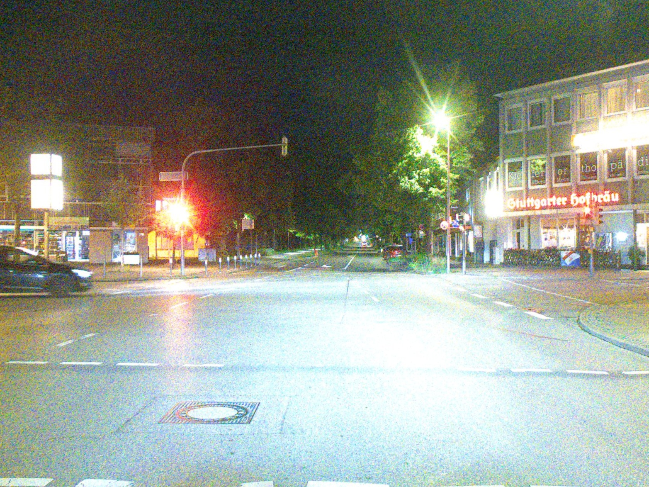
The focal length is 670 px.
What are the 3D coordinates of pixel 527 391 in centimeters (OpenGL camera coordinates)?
(220, -153, -718)

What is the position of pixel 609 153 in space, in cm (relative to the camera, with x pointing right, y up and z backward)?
(1529, 461, -3531)

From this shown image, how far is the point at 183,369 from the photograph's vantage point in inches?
323

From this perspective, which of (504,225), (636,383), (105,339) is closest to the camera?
(636,383)

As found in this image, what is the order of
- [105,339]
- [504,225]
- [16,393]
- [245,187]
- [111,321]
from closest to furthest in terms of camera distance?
1. [16,393]
2. [105,339]
3. [111,321]
4. [504,225]
5. [245,187]

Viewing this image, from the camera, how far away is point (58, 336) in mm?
10992

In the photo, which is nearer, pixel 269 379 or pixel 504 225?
pixel 269 379

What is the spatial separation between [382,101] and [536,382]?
34.3 meters

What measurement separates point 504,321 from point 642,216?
2646 cm

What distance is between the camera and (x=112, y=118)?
56.3 meters

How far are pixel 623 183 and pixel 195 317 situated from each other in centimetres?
2780

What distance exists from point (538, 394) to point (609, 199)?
30.7 metres

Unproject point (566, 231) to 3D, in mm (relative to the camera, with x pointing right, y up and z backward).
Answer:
(15068, 713, -41113)

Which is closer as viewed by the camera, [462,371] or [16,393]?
[16,393]

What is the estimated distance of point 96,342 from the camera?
34.2 feet

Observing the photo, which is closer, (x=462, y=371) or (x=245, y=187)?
(x=462, y=371)

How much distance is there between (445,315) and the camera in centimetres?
1459

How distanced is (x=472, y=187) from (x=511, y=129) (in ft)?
37.1

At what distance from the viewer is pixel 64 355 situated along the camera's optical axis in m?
9.14

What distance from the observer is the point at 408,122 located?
42.2 meters

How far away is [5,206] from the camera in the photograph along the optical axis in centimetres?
5013

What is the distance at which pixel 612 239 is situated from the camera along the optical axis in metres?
37.0

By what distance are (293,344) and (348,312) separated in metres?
4.83
